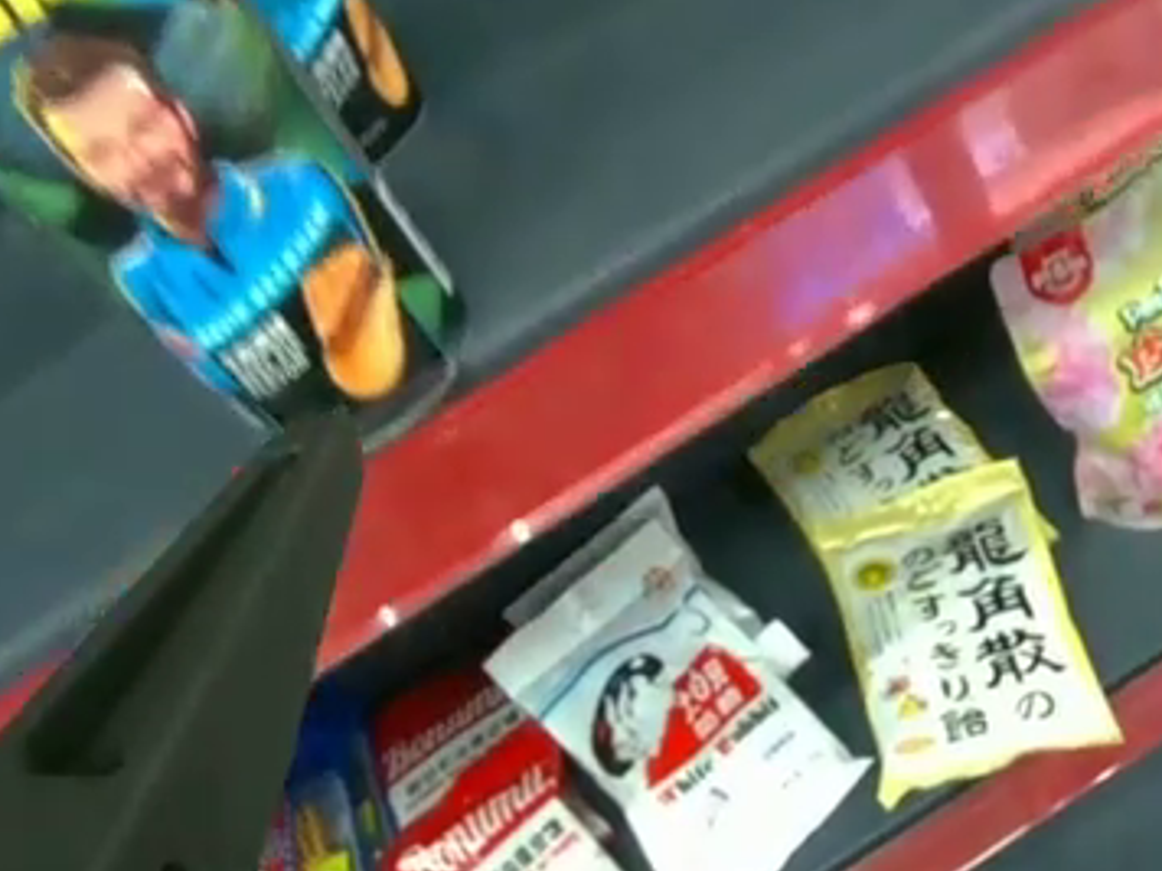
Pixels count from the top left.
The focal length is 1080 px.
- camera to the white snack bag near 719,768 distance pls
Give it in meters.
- ~0.614m
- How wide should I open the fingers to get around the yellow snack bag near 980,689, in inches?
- ~4.8in
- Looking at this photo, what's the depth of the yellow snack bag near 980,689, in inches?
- ~23.4in
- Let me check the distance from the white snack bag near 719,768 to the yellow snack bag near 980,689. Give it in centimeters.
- ~15.2cm
